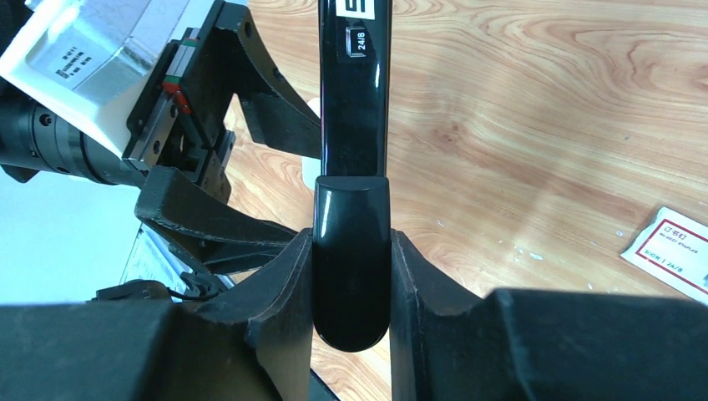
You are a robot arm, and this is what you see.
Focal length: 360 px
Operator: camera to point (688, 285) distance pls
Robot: About 20.4 cm
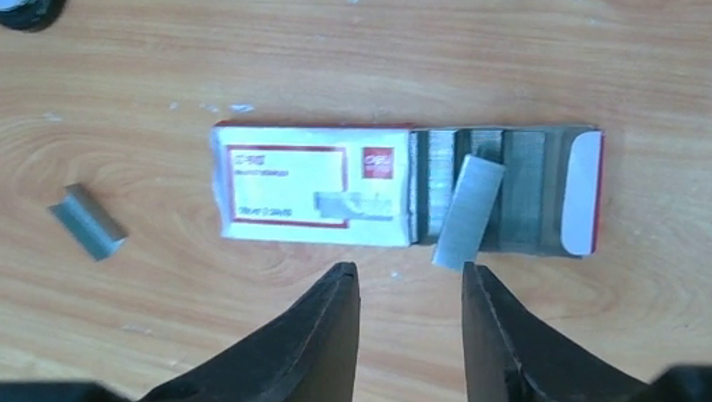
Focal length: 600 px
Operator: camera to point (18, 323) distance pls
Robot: About 26.6 cm
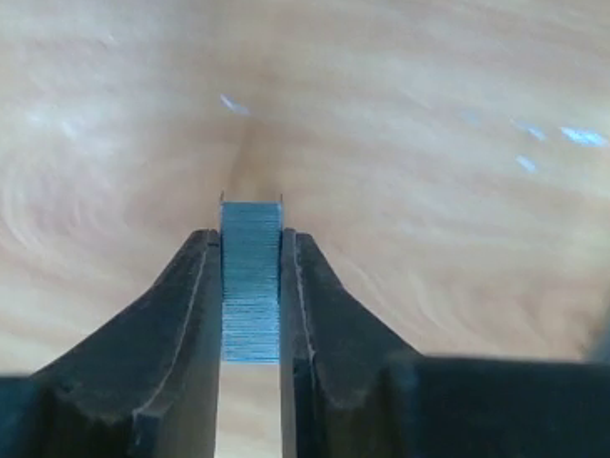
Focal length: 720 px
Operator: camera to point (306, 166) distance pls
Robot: About 16.5 cm
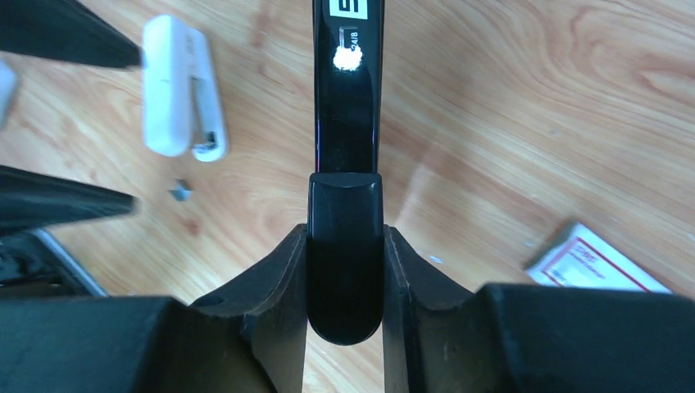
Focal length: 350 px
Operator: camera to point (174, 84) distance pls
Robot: About 23.8 cm
